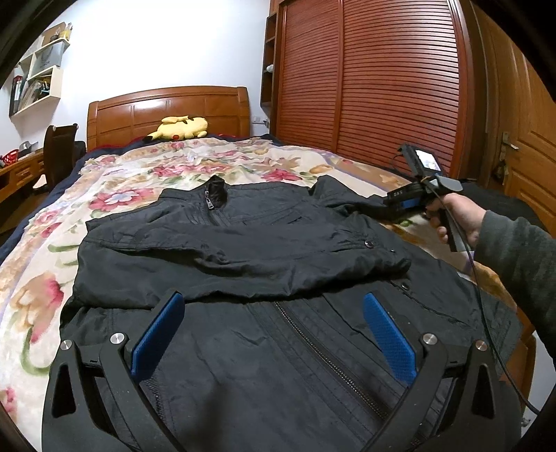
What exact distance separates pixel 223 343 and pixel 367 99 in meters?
1.093

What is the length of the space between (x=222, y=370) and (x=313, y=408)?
0.250ft

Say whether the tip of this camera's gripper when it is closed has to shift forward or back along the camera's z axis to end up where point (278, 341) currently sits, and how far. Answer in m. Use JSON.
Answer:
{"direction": "forward", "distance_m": 0.038}

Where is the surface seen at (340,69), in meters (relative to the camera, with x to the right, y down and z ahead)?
(0.367, -0.885, 0.878)

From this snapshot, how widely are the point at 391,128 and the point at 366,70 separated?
1.112 feet

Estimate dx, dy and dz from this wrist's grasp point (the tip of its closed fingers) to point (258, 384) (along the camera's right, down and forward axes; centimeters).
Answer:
(-1.1, 7.7, 0.0)

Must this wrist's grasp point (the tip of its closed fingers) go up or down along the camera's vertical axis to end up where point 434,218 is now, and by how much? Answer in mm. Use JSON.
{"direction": "up", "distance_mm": 55}

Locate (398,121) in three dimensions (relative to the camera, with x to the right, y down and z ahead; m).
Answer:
(0.538, -0.474, 0.715)

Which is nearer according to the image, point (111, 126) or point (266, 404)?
point (266, 404)

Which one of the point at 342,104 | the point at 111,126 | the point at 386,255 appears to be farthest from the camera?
the point at 111,126

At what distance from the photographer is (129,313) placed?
0.584 feet

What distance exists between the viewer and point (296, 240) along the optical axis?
0.303 m

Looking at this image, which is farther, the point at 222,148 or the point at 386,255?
the point at 222,148

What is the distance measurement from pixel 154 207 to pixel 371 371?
0.449 meters

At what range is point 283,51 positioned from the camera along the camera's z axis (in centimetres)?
124.2

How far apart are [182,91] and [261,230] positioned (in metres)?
1.699

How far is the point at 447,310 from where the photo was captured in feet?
0.605

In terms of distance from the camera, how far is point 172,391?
0.118 metres

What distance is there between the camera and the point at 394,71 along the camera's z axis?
24.79 inches

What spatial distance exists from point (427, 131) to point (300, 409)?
0.931 meters

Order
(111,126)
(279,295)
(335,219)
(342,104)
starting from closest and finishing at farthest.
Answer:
(279,295) < (335,219) < (342,104) < (111,126)

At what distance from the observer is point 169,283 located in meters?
0.221

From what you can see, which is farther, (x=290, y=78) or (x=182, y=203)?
(x=290, y=78)

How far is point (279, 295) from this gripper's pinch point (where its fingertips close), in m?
0.091

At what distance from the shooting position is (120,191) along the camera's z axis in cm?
53.5

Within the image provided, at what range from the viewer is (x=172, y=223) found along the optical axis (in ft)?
1.048

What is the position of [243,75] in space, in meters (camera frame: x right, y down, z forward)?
(-0.272, -1.444, 1.586)
